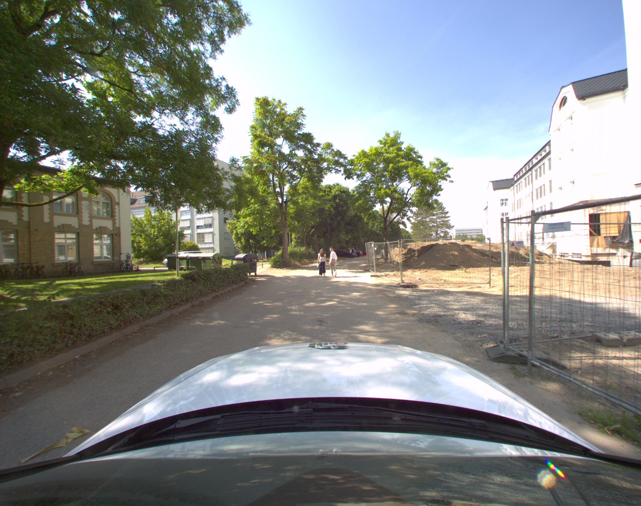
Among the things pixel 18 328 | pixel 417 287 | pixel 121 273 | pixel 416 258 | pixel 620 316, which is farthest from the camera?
pixel 416 258

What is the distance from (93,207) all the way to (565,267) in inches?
1348

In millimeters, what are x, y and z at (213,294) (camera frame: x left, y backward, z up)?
(3727, -8018, -1433)

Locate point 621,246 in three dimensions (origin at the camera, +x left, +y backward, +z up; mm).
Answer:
(-31322, -25342, 560)

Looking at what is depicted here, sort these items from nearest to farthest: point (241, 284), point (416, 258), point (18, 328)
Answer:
point (18, 328)
point (241, 284)
point (416, 258)

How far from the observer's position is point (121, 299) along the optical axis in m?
4.51

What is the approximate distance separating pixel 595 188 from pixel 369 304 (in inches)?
1371

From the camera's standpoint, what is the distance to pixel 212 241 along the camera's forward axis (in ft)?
159

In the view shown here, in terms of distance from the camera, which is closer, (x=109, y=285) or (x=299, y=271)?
(x=109, y=285)

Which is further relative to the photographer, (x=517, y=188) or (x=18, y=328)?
(x=517, y=188)

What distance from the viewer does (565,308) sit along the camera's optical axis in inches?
235

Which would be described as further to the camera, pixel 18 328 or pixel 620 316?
pixel 620 316

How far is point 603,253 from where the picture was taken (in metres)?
26.0

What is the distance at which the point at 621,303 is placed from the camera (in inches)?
248

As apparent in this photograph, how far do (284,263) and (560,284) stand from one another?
17246mm

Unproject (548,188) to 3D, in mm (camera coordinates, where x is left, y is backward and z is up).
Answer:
(-40188, -43186, 11133)

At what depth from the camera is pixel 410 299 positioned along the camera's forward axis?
764 cm

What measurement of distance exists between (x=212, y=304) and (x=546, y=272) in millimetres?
16075

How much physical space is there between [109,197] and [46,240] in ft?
17.3

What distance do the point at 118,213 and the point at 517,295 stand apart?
91.4 feet

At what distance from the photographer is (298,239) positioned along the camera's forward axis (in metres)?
31.3

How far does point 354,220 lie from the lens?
33734 mm

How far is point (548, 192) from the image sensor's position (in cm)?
4327
